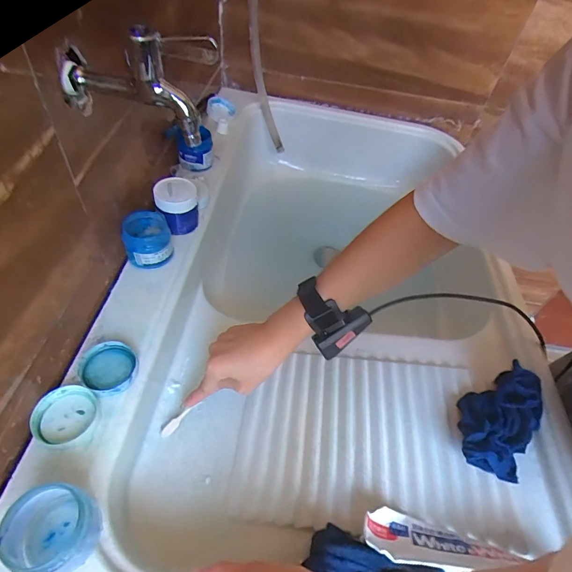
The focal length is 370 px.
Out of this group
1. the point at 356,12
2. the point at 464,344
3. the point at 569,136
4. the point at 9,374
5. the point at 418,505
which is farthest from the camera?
the point at 356,12

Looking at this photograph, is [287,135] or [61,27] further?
[287,135]

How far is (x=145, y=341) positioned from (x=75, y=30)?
0.994 ft

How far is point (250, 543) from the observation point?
371 millimetres

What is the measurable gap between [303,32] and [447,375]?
838mm

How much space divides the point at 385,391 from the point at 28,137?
0.45m

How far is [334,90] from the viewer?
2.889ft

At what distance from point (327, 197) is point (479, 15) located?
0.48 m

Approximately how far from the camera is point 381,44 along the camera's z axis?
818mm

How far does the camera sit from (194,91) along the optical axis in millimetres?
856

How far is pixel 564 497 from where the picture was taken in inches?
15.09

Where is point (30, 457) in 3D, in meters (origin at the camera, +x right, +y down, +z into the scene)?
(-0.227, 0.152, 0.331)

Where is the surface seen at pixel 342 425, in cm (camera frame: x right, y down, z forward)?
(6.7, 16.6, 44.2)

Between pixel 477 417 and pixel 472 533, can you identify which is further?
pixel 477 417

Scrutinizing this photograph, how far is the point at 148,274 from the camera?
488 mm

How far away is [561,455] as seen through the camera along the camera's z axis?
403 mm

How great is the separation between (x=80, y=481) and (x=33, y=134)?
296 mm

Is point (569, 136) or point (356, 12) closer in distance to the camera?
point (569, 136)

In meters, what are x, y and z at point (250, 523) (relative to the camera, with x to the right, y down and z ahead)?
(-0.037, 0.242, 0.380)

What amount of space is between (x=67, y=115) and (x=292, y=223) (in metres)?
0.66

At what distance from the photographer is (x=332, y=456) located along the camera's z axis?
1.374 feet

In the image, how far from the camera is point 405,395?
46.9 cm

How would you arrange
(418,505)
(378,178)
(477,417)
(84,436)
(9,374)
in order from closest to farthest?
(9,374) < (84,436) < (418,505) < (477,417) < (378,178)
